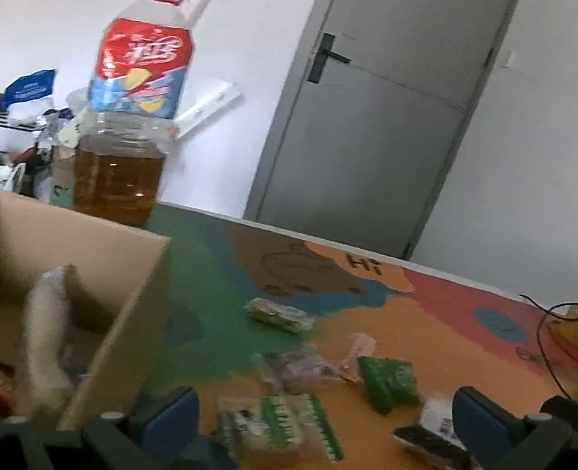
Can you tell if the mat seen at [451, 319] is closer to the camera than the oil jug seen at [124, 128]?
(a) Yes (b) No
(b)
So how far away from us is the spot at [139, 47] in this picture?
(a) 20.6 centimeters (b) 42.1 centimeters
(b)
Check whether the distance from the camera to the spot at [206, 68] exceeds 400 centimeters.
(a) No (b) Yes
(a)
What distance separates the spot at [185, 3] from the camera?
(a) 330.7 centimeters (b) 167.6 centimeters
(b)
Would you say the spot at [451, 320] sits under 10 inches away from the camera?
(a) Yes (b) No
(b)
